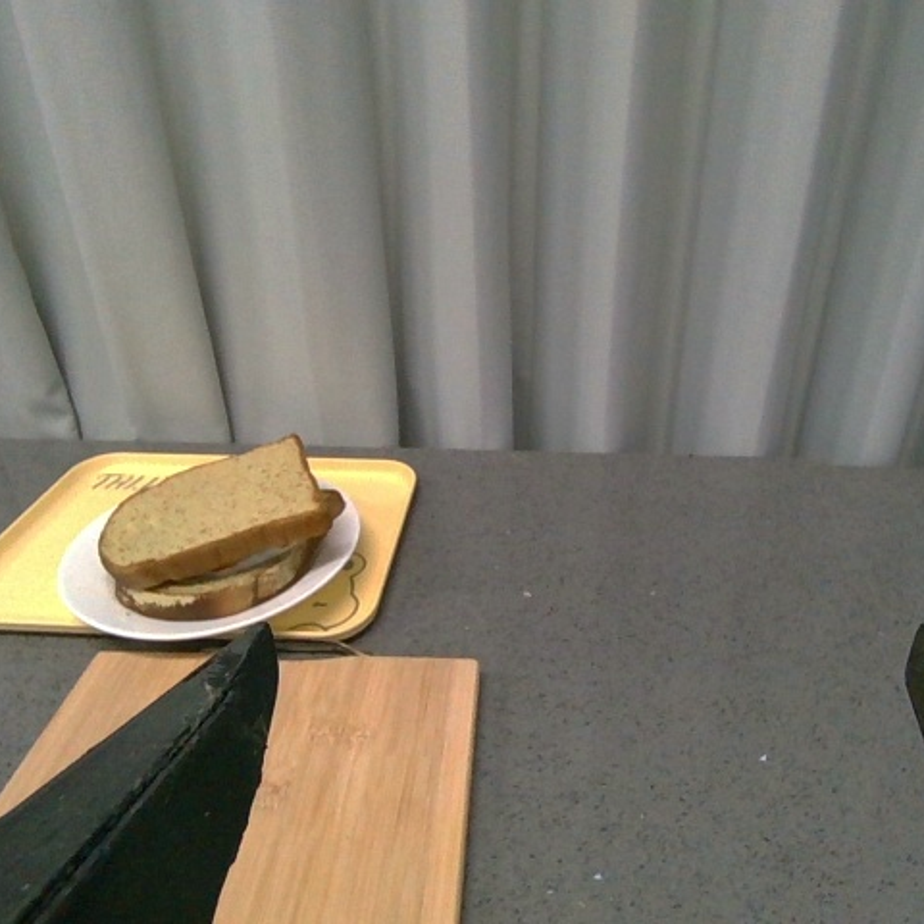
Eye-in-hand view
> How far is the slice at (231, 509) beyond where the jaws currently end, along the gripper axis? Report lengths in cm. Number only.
34.9
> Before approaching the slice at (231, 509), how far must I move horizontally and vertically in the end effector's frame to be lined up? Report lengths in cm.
19.5 to the left, 20.6 down
